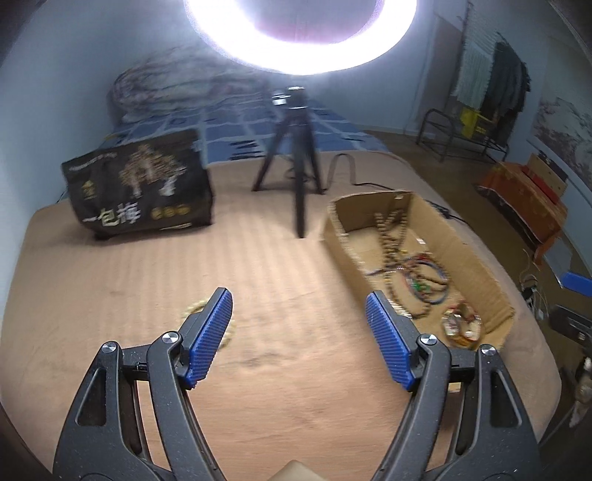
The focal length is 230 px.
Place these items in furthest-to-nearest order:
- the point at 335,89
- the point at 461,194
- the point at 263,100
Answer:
the point at 335,89
the point at 461,194
the point at 263,100

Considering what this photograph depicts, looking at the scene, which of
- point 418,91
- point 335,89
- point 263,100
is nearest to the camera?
point 263,100

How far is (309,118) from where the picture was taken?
0.279m

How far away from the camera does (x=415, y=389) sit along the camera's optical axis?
5.6cm

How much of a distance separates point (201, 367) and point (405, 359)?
0.075 metres

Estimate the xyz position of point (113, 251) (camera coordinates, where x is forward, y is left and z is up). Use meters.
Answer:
(0.262, 0.275, -0.027)

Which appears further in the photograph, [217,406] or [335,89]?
[335,89]

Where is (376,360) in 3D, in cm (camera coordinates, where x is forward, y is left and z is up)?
(20.4, -8.5, -13.4)

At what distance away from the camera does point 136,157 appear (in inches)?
8.81

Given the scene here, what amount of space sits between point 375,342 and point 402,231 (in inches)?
7.53

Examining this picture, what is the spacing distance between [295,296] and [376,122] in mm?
1954

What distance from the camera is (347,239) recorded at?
0.317m

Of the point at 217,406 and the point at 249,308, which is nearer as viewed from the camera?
the point at 217,406

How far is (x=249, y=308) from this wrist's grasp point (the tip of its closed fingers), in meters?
0.129

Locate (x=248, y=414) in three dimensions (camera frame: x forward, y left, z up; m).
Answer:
(0.156, 0.044, -0.165)

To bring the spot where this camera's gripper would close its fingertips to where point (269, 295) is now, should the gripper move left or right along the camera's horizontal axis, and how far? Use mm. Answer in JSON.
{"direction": "left", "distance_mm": 30}

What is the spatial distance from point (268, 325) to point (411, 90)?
217.5cm

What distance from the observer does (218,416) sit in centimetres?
15.0

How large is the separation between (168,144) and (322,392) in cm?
32.0

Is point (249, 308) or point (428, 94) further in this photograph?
point (428, 94)

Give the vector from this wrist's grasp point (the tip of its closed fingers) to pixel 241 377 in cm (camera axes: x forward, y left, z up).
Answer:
(5.2, 5.2, -10.3)

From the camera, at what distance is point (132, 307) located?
0.695ft

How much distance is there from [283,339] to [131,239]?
26.8 cm

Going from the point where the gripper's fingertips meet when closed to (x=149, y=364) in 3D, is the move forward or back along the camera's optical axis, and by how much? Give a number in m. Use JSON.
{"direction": "back", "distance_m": 0.074}

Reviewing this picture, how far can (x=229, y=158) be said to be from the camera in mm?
498

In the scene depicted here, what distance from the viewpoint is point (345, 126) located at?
2.506ft

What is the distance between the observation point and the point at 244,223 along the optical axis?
0.333m
